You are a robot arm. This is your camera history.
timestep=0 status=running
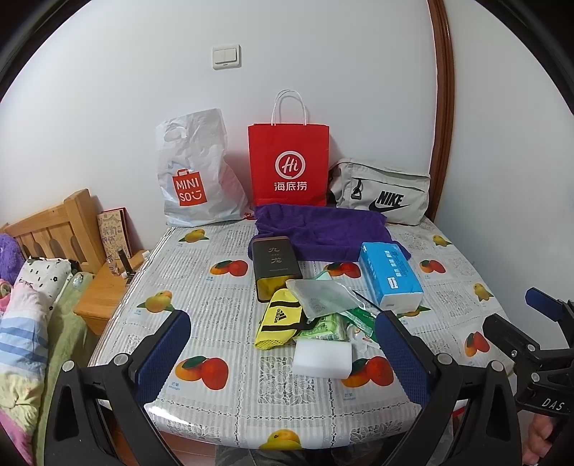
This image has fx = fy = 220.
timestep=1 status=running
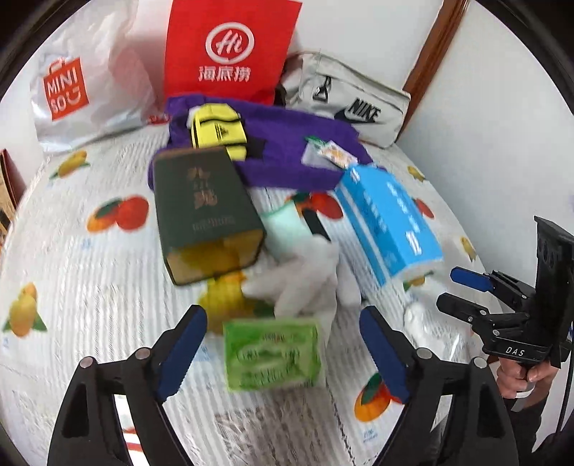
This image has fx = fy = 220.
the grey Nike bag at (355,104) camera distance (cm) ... 39
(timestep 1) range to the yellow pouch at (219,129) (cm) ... 25
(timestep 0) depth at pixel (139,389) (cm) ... 5
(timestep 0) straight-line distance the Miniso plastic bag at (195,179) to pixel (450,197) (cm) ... 91
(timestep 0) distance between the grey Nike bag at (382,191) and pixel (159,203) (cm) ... 79
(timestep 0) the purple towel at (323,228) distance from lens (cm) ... 60
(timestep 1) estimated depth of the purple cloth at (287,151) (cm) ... 33
